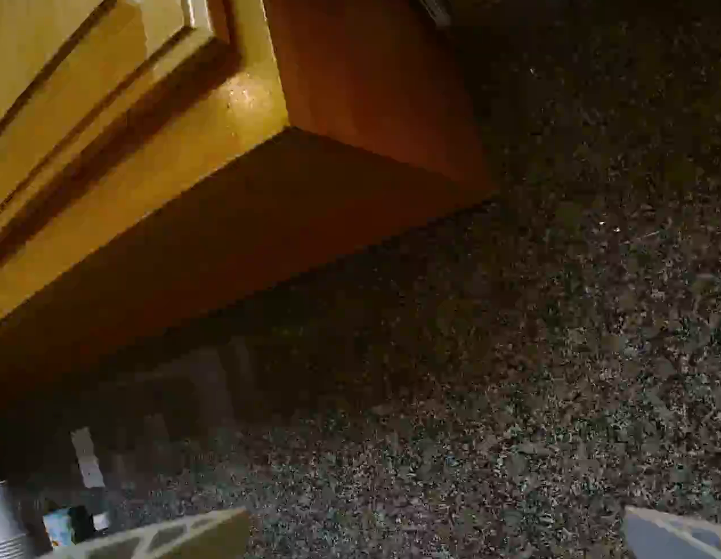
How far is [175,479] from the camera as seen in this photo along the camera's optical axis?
0.842m

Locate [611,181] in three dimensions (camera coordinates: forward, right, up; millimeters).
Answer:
(463, 212, 88)

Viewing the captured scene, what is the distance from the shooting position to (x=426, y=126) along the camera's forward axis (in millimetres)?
435

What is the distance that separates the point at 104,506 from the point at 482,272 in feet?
2.771

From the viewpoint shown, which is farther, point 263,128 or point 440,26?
point 440,26

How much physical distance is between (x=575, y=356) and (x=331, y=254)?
27.5 centimetres

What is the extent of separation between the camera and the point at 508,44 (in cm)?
51.6

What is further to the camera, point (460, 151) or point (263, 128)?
point (460, 151)

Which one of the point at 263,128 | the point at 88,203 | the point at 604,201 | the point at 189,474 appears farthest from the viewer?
the point at 189,474

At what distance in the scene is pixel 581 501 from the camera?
472mm

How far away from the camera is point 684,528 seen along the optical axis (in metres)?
0.078

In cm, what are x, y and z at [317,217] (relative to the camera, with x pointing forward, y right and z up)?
(46.7, -3.6, 5.1)

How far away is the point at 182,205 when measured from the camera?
37.4 centimetres

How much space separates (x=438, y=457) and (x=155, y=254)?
33.6 cm

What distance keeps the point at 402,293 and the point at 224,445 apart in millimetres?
365

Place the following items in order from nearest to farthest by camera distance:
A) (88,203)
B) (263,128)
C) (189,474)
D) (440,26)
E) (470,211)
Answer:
(263,128)
(88,203)
(440,26)
(470,211)
(189,474)

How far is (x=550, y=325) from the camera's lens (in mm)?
494

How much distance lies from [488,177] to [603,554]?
14.60 inches

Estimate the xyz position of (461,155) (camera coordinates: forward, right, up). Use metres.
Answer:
(0.481, 0.084, 0.108)

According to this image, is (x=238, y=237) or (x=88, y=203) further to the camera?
(x=238, y=237)

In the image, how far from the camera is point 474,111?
536 millimetres

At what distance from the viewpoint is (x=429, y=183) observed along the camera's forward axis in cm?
44.9

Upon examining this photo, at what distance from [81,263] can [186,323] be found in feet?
1.214
